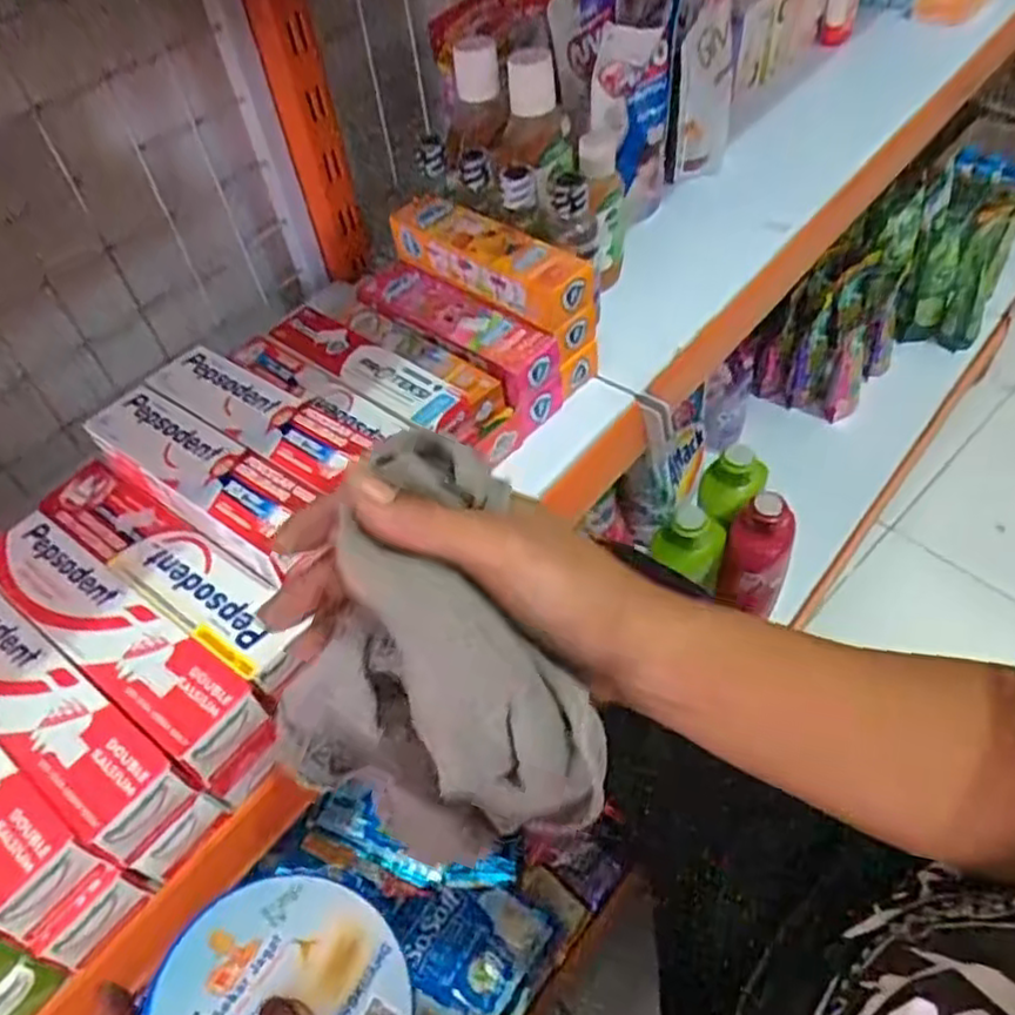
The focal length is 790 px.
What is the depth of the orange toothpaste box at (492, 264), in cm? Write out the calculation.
Opposite edges: (392, 213), (590, 305)
True size ≈ 15.6 cm
Size in the image = √((590 − 392)² + (305 − 213)²) = 218 px
Distance from the camera = focal length × true size ÷ size in the image = 790 × 15.6 ÷ 218 = 56.5 cm
